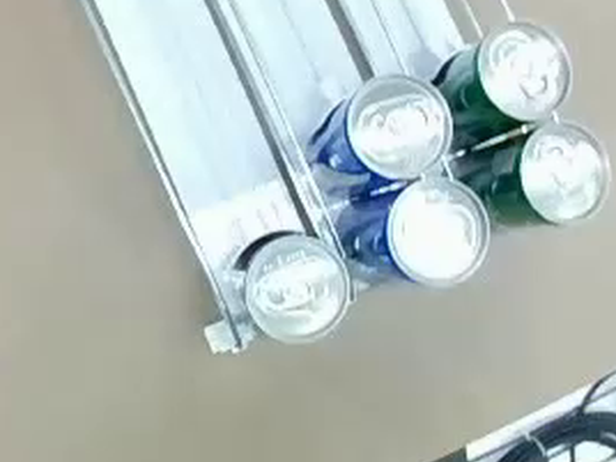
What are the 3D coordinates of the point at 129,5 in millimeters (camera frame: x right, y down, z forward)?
(-110, -146, 513)

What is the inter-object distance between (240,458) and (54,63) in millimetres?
283

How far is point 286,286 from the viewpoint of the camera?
40.3 cm

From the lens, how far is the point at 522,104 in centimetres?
40.9

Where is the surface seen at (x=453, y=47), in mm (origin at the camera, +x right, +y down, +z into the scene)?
(100, -123, 548)

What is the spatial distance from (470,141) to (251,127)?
0.138 metres

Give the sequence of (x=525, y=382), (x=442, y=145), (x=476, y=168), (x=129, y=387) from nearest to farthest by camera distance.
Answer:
1. (x=442, y=145)
2. (x=476, y=168)
3. (x=129, y=387)
4. (x=525, y=382)

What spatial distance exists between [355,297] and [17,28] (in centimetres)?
28.0

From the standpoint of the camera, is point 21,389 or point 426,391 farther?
point 426,391

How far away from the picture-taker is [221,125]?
52.0 centimetres

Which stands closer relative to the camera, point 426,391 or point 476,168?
point 476,168

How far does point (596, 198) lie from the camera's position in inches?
16.31

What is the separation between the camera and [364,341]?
1.767 ft

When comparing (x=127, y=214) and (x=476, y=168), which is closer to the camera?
(x=476, y=168)

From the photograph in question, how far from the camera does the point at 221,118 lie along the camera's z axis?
1.707 ft

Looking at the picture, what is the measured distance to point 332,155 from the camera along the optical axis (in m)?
0.453

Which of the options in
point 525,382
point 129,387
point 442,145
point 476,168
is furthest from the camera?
point 525,382

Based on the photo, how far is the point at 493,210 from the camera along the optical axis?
1.539 feet

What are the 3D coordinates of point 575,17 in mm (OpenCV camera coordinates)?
(195, -153, 569)

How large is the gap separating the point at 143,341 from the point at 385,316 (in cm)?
15.7

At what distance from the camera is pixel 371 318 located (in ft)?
1.773

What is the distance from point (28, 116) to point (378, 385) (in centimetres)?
28.5

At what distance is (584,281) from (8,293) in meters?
0.389
